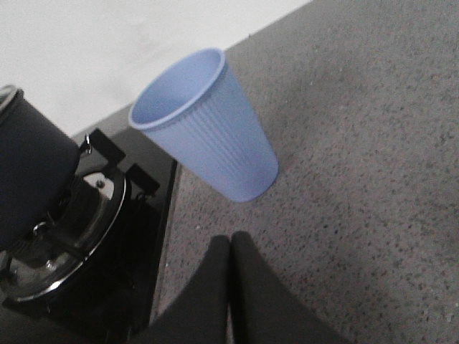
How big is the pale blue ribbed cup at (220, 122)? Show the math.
Physical size ≈ 12.1 cm
Endpoints: (159, 76), (277, 165)
Apparent size = sqrt((277 - 159)^2 + (165 - 76)^2) = 148 px
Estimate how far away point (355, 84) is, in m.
0.32
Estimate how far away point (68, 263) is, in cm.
34.8
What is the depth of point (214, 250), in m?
0.10
